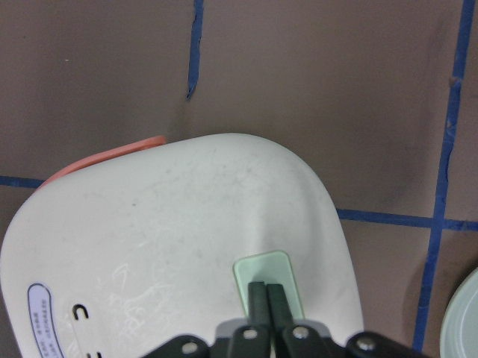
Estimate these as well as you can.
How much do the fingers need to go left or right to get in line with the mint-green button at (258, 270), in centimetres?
Left 0.4cm

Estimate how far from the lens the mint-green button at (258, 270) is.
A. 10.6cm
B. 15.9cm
B

